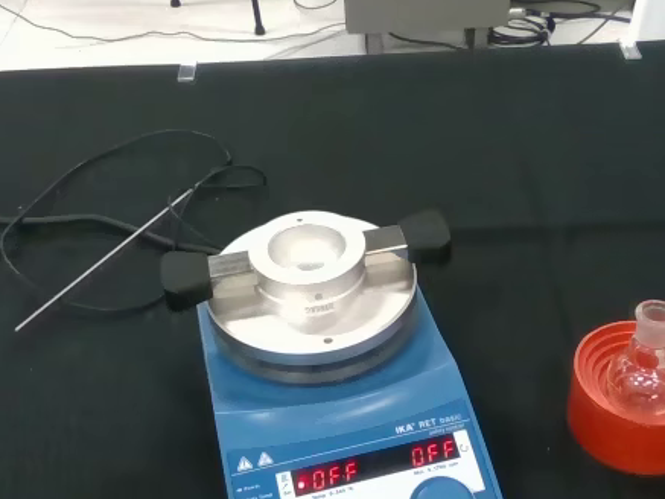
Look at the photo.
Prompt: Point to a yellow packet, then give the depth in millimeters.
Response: Yellow packet not visible

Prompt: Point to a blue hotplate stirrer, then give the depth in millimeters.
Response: [353, 487], 547 mm

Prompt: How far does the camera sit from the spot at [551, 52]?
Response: Roughly 1057 mm

